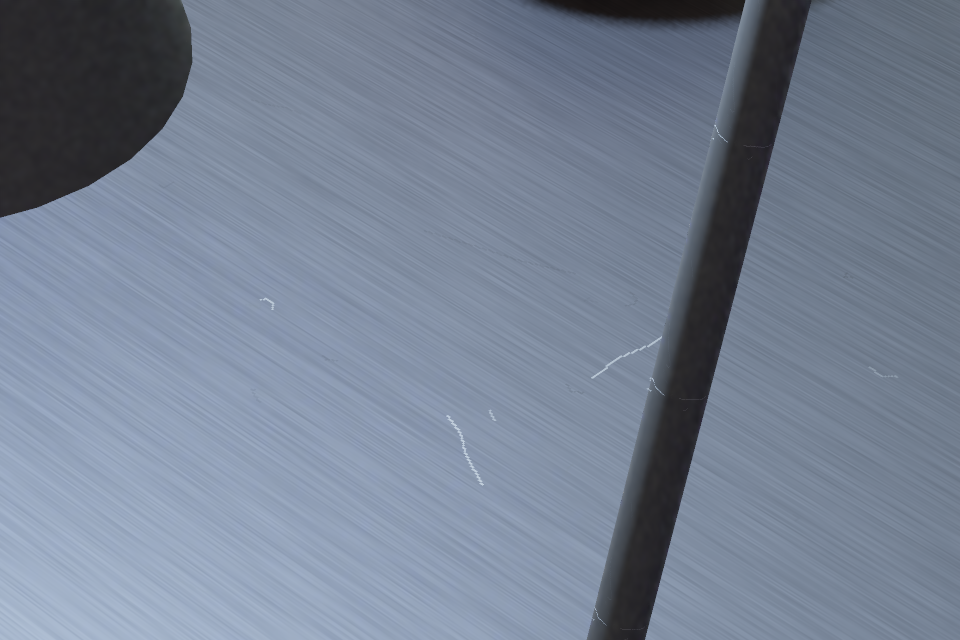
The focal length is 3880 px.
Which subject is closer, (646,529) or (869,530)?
(646,529)

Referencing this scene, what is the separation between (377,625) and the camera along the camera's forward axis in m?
0.936

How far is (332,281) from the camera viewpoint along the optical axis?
1.041 meters

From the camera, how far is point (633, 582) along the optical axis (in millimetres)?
787

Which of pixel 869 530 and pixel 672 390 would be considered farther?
pixel 869 530

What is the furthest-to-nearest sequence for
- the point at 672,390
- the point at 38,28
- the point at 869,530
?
the point at 869,530 > the point at 672,390 > the point at 38,28

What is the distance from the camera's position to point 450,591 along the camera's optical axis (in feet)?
3.099

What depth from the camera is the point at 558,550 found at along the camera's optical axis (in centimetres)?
95.4

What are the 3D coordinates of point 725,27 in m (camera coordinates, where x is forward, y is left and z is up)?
(1.126, -0.071, 0.085)

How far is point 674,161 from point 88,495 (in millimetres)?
202

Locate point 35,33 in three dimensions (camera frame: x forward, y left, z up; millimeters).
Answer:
(639, 73, 47)

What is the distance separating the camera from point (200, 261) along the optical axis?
1050mm

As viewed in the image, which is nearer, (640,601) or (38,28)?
(38,28)

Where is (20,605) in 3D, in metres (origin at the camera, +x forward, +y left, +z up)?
(0.947, 0.112, -0.070)

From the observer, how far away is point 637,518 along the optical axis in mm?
778

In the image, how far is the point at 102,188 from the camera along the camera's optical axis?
1.078 metres

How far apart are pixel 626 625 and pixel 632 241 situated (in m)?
0.269

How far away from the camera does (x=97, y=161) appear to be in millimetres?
651

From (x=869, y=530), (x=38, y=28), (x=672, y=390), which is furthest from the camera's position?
(x=869, y=530)

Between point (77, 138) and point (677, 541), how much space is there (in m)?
0.340

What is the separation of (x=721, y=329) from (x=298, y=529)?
23.8cm

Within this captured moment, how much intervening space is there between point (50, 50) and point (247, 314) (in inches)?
15.47

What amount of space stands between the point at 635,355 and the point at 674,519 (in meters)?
0.233
